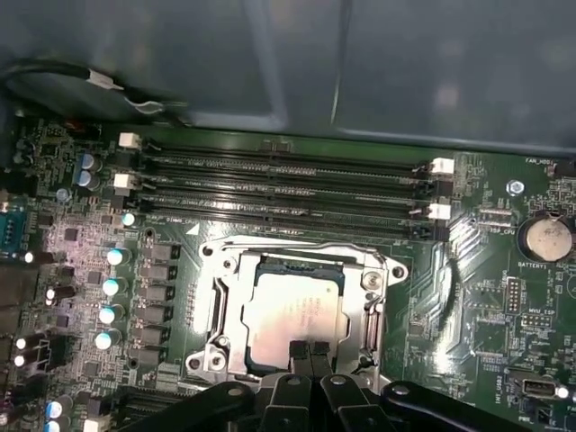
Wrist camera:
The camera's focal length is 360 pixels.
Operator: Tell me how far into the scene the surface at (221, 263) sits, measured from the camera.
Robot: The depth is 175 millimetres.
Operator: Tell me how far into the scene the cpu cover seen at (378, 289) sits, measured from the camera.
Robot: The depth is 168 millimetres.
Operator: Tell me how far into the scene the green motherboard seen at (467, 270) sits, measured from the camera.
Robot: The depth is 171 millimetres.
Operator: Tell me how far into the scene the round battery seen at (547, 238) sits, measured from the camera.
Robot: The depth is 163 millimetres.
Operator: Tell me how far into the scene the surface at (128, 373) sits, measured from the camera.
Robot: The depth is 179 millimetres.
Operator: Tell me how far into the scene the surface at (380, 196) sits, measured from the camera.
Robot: The depth is 174 millimetres.
